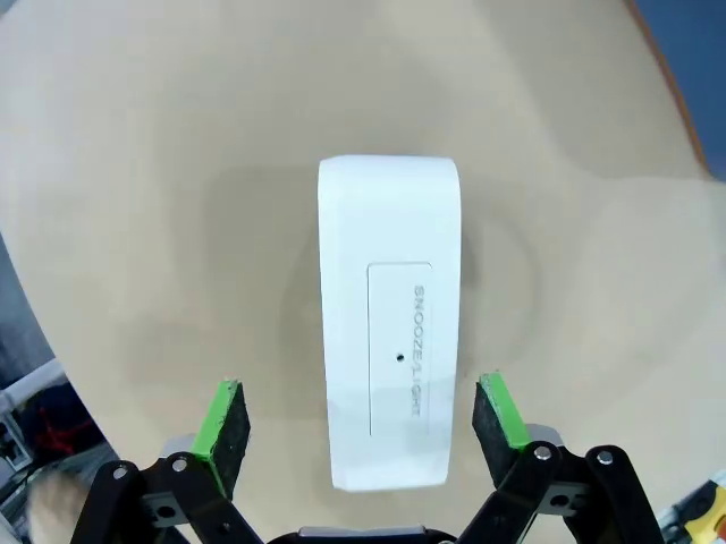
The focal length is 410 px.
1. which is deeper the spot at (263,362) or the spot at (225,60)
the spot at (263,362)
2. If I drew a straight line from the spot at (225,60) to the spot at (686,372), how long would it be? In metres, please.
around 0.338 meters
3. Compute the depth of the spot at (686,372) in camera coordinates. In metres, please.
around 0.210 meters
